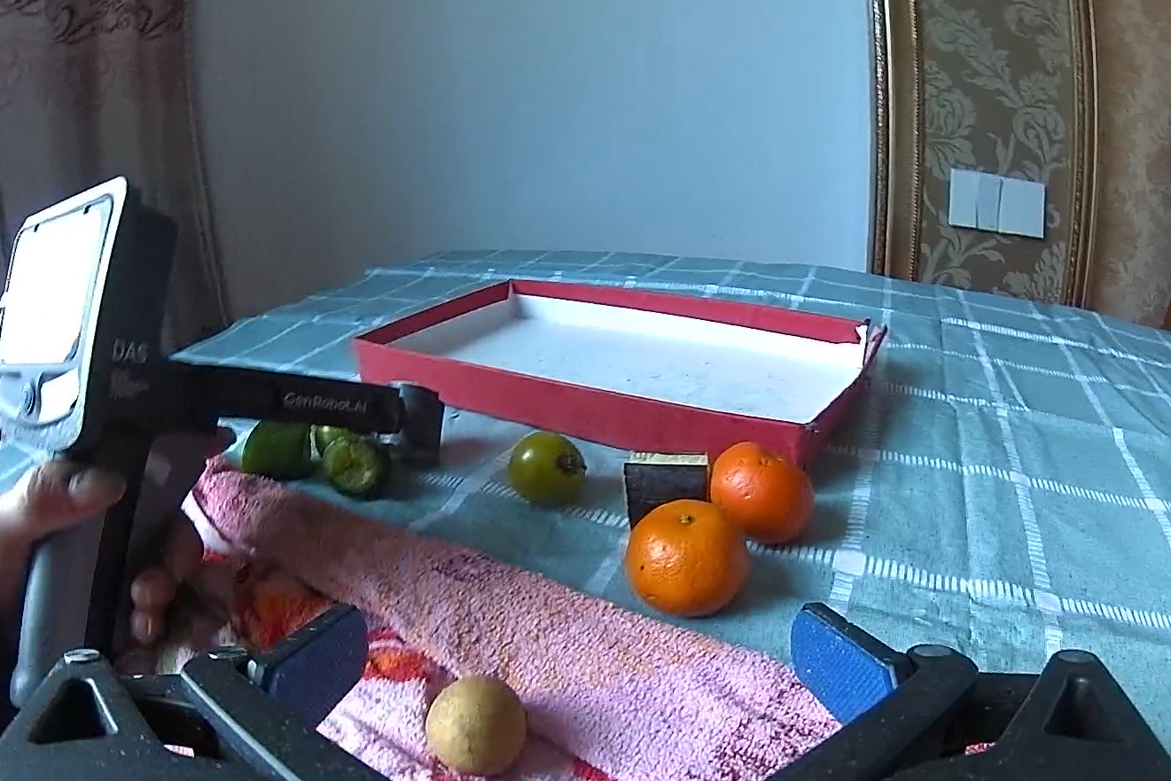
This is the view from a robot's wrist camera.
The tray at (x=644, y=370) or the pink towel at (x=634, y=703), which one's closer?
the pink towel

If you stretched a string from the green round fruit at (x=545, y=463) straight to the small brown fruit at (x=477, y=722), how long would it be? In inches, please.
5.6 in

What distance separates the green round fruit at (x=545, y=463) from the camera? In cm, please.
29.2 cm

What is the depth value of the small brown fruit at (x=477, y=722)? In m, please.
0.166 m

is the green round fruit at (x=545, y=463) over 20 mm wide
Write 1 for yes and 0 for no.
1

